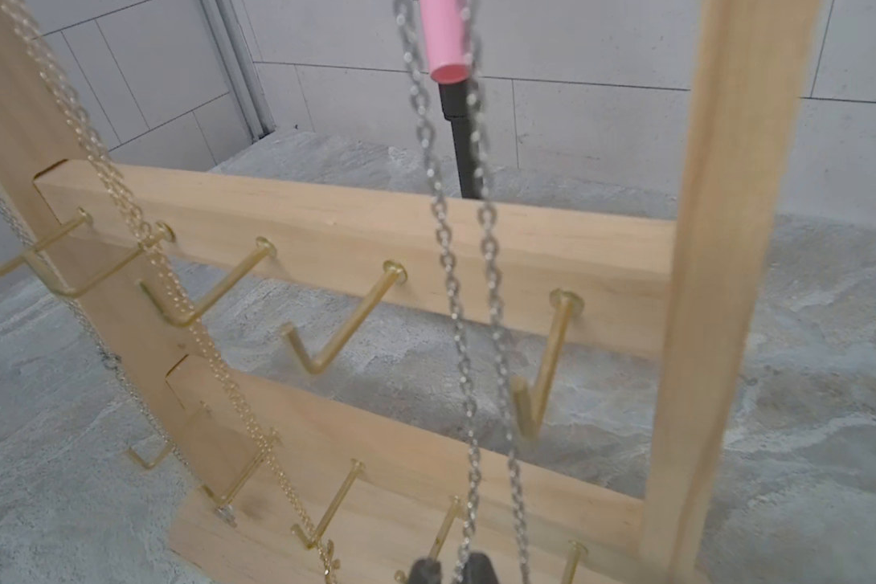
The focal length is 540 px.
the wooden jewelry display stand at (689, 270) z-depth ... 80 mm
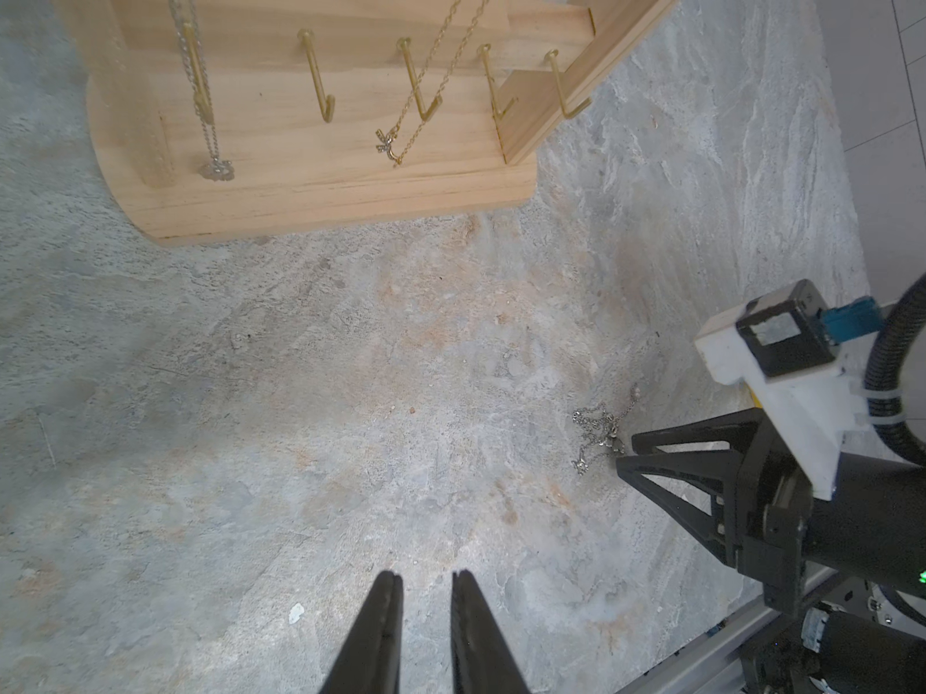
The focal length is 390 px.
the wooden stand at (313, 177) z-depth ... 211 mm
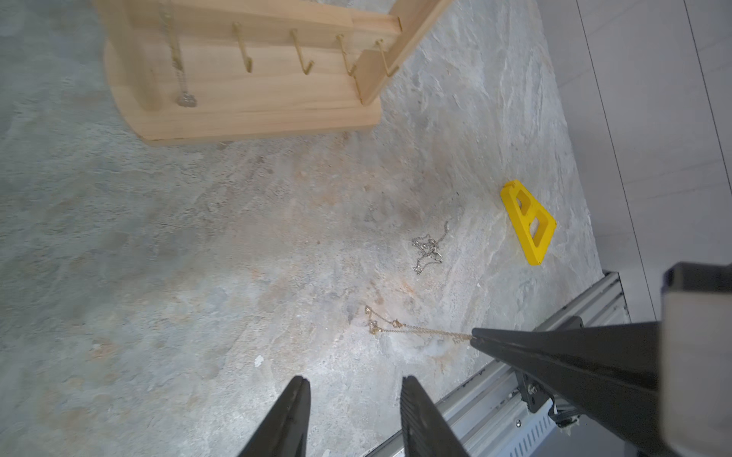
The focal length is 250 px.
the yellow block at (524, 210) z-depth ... 418 mm
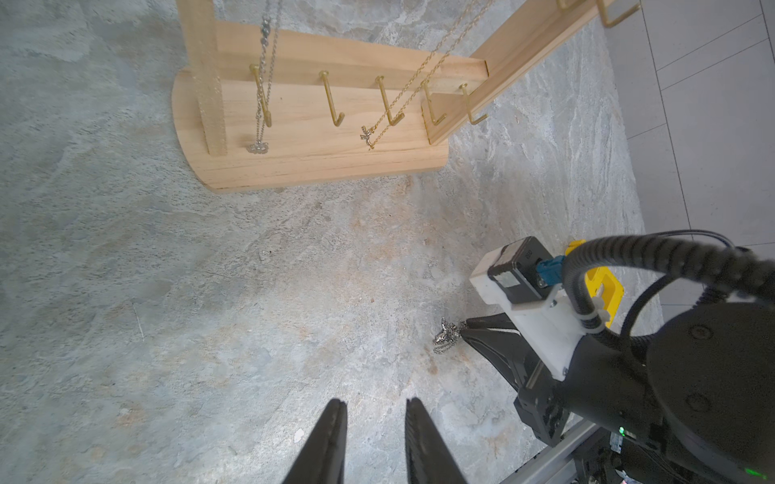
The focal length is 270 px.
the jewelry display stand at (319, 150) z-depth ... 233 mm
